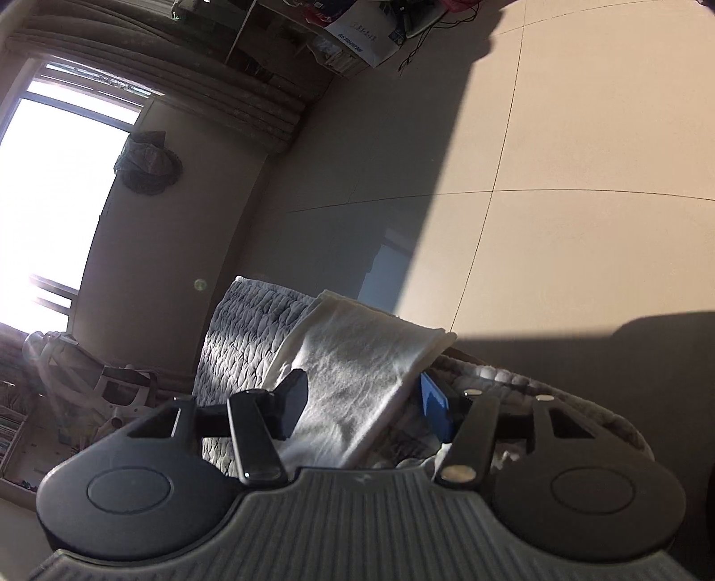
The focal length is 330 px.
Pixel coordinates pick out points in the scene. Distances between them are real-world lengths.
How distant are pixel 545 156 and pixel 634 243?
0.264 m

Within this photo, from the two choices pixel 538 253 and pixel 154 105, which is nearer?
pixel 538 253

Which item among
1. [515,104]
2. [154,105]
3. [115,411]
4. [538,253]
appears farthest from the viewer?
[154,105]

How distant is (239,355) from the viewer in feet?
1.121

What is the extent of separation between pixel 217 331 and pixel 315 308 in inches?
11.50

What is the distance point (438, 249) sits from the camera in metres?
0.729

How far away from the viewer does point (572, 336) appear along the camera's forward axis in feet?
1.422

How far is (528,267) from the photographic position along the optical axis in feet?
1.744

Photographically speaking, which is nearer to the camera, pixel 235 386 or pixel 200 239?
pixel 235 386

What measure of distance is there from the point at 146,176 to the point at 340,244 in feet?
5.289

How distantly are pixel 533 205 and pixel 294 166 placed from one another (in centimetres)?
160.8

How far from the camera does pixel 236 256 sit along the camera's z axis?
2.222 metres

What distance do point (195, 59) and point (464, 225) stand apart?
2076 millimetres

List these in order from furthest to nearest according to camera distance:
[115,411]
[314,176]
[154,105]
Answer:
[154,105] > [314,176] > [115,411]

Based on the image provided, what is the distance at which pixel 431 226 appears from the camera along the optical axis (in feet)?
2.518

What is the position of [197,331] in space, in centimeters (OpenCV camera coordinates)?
(-117.4, 25.3, 218.5)

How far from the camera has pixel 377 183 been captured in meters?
1.026

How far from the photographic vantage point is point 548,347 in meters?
0.464

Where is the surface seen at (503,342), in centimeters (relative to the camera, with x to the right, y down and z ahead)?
(24.7, 8.0, 53.4)

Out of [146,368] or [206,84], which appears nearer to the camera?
[206,84]

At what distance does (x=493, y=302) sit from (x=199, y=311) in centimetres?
211.4

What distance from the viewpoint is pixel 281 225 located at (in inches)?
66.12

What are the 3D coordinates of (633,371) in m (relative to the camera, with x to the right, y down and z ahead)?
(0.379, 0.104, 0.337)
